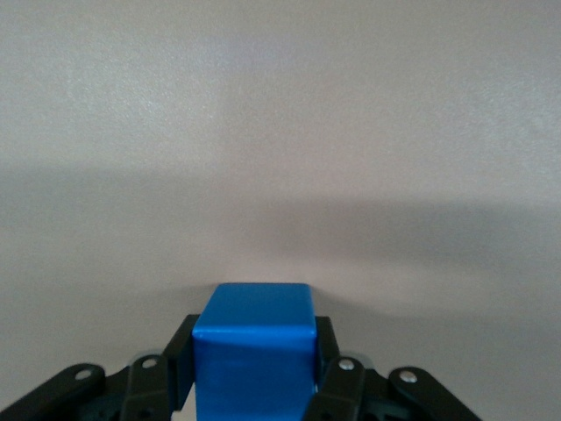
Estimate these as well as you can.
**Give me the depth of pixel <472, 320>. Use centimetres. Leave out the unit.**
17.5

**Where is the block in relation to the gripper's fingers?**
Between them

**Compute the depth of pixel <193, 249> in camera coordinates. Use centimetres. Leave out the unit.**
17.6

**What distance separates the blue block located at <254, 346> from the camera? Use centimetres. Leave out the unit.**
13.0

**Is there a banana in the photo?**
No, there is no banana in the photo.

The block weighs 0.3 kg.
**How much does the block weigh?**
0.3 kg

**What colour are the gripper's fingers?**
Black

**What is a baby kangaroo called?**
A joey

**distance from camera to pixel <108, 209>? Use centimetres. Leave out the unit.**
17.5

